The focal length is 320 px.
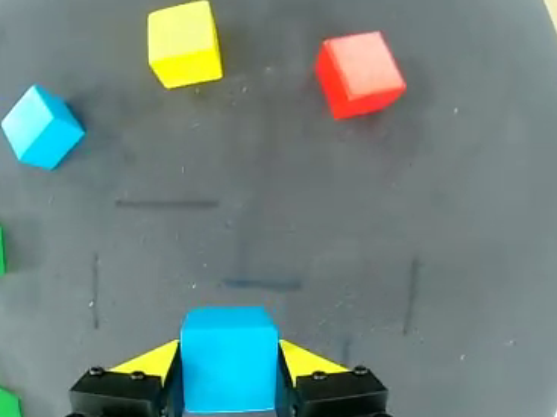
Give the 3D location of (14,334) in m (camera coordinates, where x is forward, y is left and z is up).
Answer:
(0.137, 0.162, -0.077)

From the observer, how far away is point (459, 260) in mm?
153

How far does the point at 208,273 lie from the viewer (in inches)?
5.78

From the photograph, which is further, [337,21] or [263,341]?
[337,21]

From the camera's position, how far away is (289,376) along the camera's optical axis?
0.08 metres

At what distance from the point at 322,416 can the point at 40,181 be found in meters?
0.18

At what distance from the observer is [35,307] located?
0.14 meters

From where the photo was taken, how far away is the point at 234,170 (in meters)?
0.15

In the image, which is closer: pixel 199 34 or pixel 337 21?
pixel 199 34

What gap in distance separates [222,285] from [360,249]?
68 millimetres

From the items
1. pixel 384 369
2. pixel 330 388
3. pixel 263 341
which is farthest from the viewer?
pixel 384 369

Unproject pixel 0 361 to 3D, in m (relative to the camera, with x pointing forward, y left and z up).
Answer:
(0.135, 0.183, -0.102)

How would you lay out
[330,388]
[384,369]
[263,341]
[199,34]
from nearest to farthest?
[330,388] → [263,341] → [199,34] → [384,369]

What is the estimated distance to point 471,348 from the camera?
0.15 metres

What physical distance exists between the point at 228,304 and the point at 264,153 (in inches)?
2.90

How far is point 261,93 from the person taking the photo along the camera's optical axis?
0.15 m

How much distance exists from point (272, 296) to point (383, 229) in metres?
0.06

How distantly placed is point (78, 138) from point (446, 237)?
20.3cm

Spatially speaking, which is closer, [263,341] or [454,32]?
[263,341]

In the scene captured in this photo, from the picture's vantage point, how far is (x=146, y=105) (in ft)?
0.50

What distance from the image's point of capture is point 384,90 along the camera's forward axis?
128mm

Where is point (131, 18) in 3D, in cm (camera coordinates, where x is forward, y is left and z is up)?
(15.5, 8.4, 11.8)

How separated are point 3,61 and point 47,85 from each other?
0.209ft
